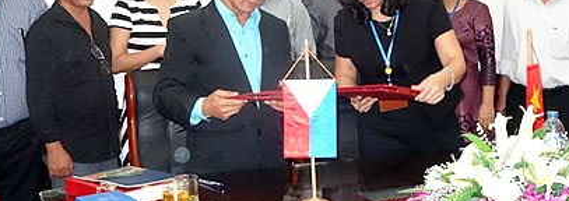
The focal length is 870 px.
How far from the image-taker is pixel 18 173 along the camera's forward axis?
3790 mm

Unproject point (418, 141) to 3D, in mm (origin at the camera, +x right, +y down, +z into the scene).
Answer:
(486, 149, 3184)

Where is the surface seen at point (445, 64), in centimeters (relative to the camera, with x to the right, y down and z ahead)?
(57, -13, 313)

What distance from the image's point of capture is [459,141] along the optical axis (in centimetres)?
327

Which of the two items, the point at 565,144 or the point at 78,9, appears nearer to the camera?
the point at 565,144

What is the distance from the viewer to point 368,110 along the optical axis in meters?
3.19

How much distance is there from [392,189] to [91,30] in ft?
5.96

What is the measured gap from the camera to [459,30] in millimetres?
4359

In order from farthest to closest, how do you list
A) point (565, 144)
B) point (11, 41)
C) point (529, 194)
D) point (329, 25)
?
point (329, 25)
point (11, 41)
point (565, 144)
point (529, 194)

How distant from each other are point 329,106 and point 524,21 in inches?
101

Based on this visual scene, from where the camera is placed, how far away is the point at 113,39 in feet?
13.3

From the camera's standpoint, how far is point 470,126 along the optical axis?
3889mm

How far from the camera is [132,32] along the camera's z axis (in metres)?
4.06

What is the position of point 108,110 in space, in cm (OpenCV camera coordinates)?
(-77, 5, 378)

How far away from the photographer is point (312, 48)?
377 cm

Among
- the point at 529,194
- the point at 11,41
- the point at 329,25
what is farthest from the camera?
the point at 329,25

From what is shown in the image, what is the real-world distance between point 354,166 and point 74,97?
52.8 inches

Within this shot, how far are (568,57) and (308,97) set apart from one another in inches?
102

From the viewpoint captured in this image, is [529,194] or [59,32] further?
[59,32]

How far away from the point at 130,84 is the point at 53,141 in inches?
19.7

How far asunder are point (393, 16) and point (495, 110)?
1760 mm

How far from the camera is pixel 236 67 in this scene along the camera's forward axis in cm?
303

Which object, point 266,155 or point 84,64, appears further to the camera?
point 84,64
